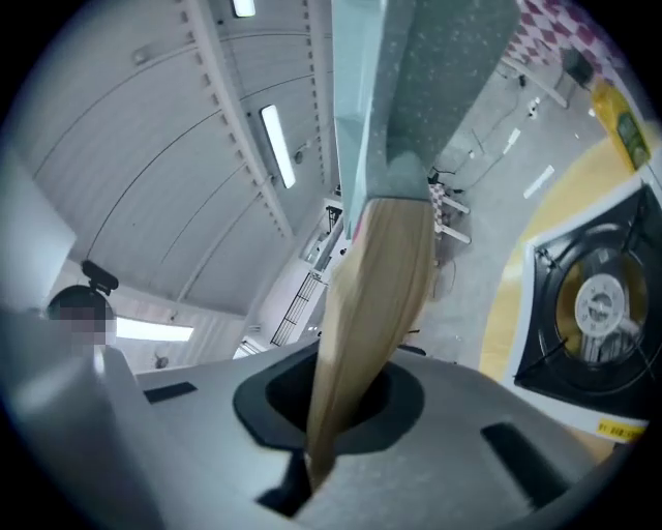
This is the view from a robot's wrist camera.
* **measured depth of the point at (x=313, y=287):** 6.88 meters
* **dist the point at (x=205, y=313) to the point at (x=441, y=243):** 3.80 meters
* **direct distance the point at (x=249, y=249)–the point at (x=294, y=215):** 1.36 meters
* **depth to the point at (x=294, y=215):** 3.43 meters
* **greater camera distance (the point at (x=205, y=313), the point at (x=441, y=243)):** the point at (x=441, y=243)
